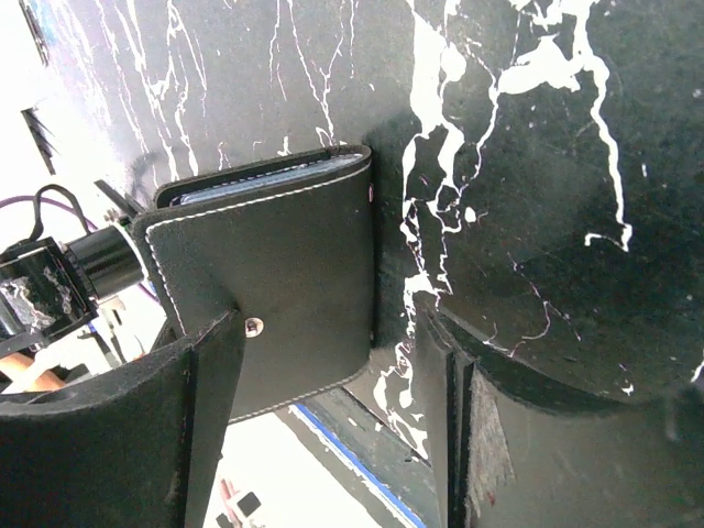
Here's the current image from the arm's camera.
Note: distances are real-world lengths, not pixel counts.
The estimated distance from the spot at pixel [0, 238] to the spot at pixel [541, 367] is 72 cm.
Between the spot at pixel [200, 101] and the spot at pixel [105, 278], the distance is 23 cm.
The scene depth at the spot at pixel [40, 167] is 60 cm.
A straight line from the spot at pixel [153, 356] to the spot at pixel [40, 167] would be 66 cm long.
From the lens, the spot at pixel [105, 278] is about 38 cm away.
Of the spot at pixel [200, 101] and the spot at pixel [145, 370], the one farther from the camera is the spot at pixel [200, 101].
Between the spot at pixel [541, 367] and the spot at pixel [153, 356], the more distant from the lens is the spot at pixel [541, 367].
